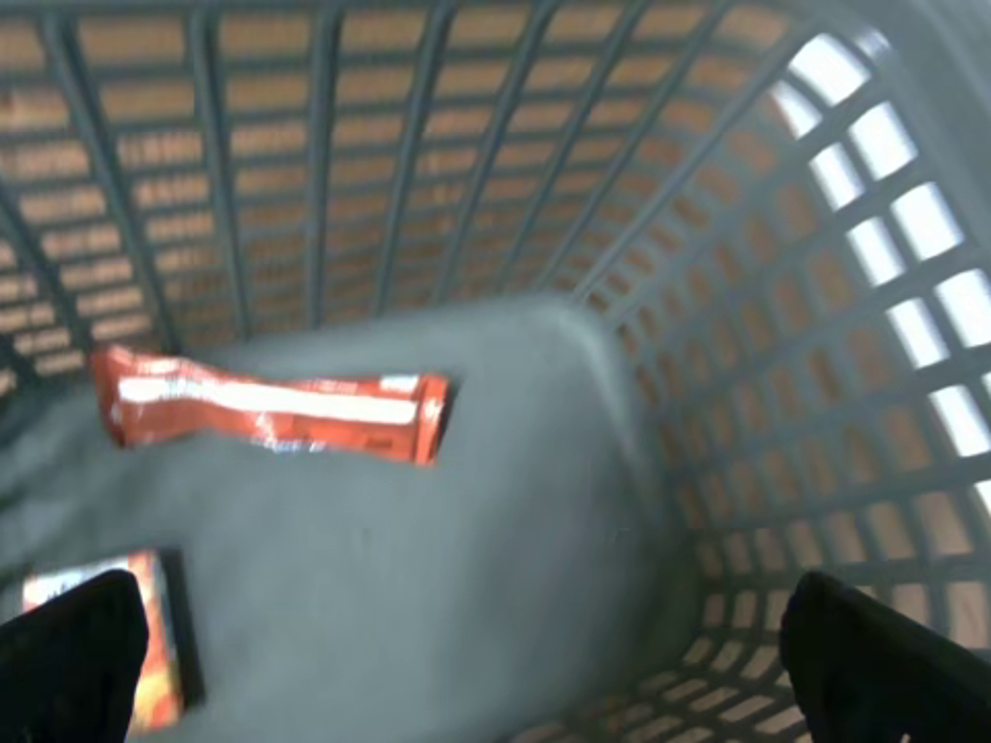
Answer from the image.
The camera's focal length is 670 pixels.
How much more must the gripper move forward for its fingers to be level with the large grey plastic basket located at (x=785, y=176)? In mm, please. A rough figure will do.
214
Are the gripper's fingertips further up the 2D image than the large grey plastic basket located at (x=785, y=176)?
no
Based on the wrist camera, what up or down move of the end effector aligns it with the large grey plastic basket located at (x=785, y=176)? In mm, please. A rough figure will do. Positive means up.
24
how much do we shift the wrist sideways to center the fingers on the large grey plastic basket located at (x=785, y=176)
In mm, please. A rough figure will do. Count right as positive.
134
